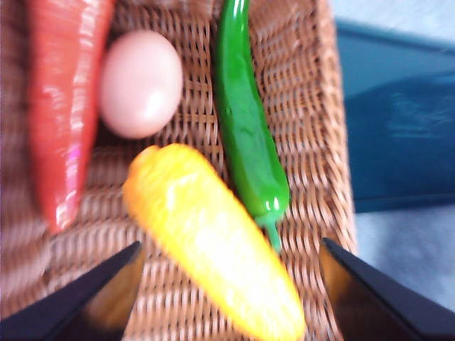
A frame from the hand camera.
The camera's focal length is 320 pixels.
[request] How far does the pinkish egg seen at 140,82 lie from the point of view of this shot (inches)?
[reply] The camera is 6in from the pinkish egg seen at 140,82.
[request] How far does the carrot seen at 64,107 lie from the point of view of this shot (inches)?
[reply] The camera is 6in from the carrot seen at 64,107.
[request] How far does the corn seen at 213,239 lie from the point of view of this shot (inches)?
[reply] The camera is 6in from the corn seen at 213,239.
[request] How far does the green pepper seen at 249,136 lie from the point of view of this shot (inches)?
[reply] The camera is 8in from the green pepper seen at 249,136.
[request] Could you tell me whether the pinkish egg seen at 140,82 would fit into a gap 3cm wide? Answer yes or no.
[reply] No.
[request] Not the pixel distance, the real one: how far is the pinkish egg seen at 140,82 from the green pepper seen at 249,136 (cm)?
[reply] About 7cm.
